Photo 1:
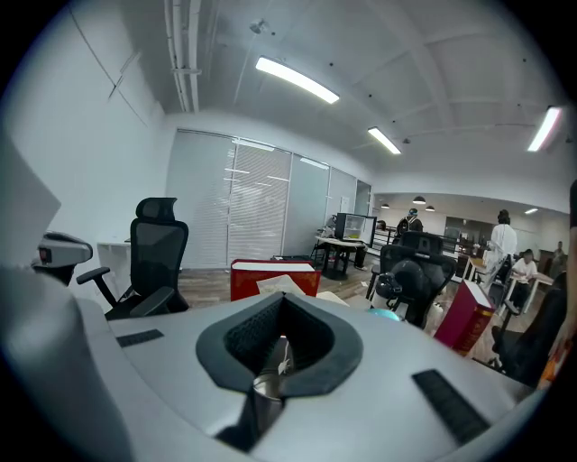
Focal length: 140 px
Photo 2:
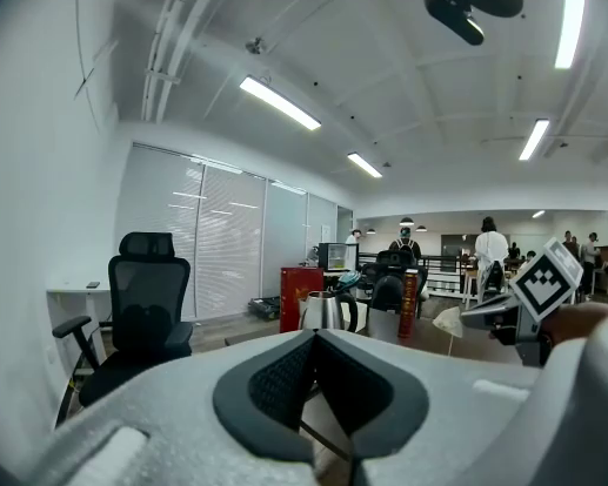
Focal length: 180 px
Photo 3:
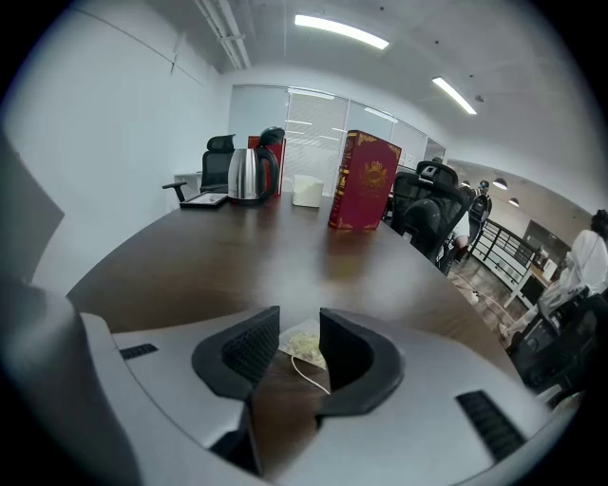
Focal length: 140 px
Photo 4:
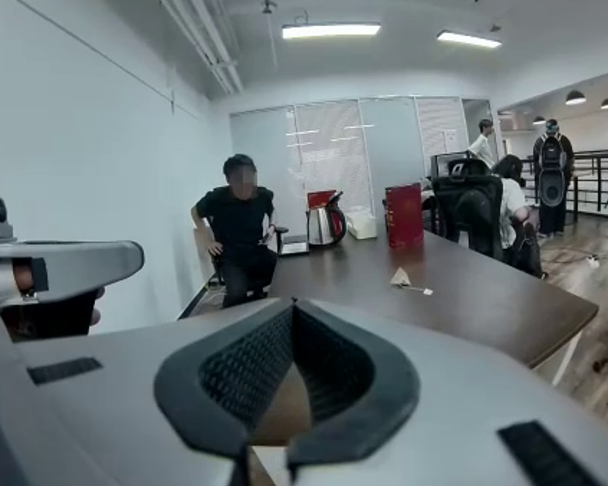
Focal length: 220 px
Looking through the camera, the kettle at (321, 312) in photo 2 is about 0.52 m away.
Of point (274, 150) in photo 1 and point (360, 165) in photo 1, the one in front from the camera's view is point (274, 150) in photo 1.
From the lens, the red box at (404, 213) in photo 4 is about 0.94 m away.
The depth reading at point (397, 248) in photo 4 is 0.96 m.
